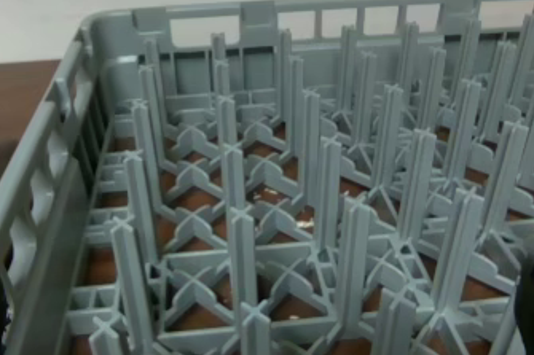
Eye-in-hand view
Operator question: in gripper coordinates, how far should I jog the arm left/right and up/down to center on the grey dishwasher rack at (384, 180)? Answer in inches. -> Right 3.6 inches, down 4.7 inches
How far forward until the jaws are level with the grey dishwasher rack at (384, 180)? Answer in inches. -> ~9.2 inches
